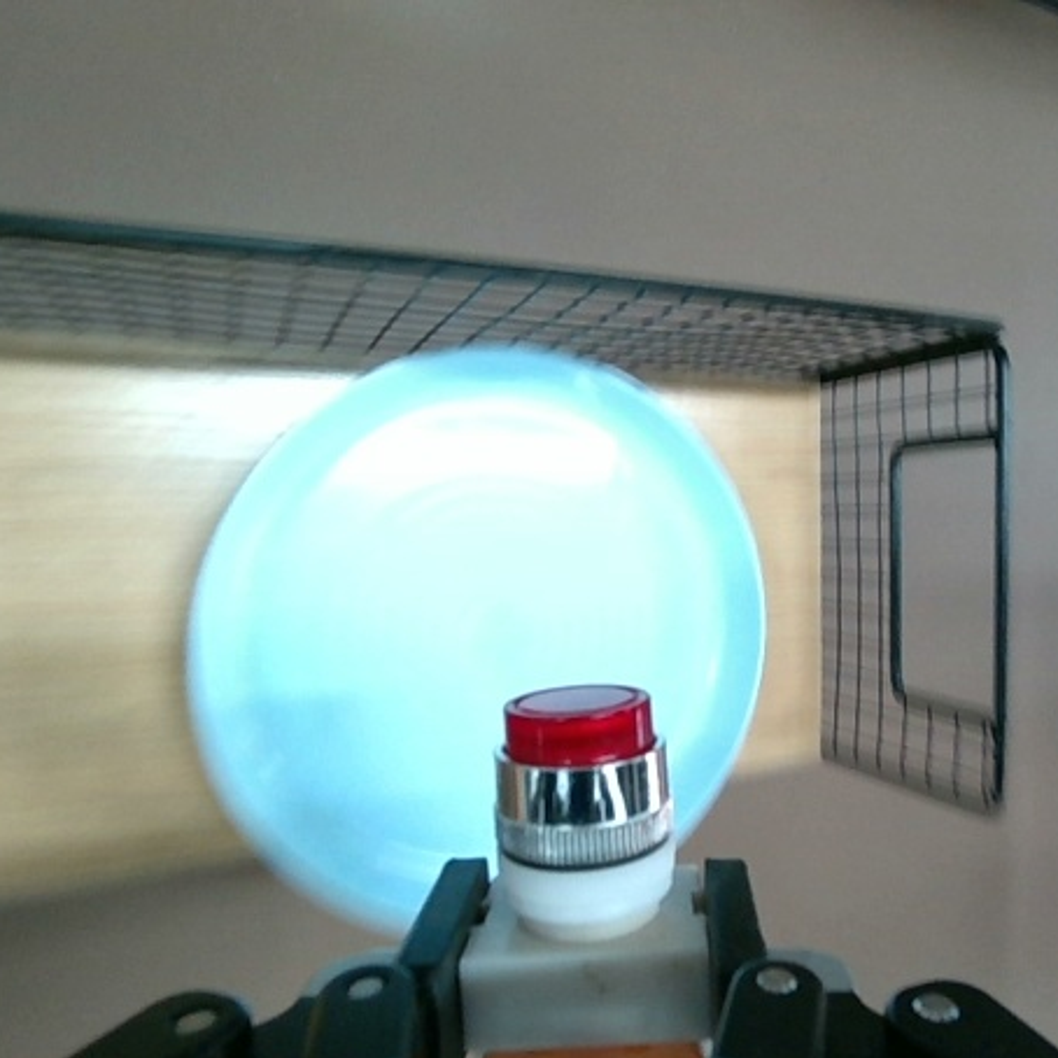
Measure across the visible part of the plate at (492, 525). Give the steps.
Physical span ~ 20.0 cm
Edge pixels: (191, 716), (749, 527)
Span in pixels = sqrt((749 - 191)**2 + (716 - 527)**2) = 589 px
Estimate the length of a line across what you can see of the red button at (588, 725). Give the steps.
Physical span ~ 2.2 cm
Edge pixels: (506, 725), (651, 725)
Span in pixels = 651 - 506 = 145 px
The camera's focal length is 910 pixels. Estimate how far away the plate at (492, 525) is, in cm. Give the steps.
Distance = focal length * physical span / span in pixels = 910 * 20.0 / 589 = 30.9 cm
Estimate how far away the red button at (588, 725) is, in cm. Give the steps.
Distance = focal length * physical span / span in pixels = 910 * 2.2 / 145 = 13.8 cm
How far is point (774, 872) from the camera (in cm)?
50.7
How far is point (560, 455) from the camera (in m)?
0.32
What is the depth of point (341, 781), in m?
0.28
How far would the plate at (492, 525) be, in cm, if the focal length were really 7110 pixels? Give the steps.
Distance = focal length * physical span / span in pixels = 7110 * 20.0 / 589 = 241.4 cm
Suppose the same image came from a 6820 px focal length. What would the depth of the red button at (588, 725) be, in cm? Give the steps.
Distance = focal length * physical span / span in pixels = 6820 * 2.2 / 145 = 103.5 cm
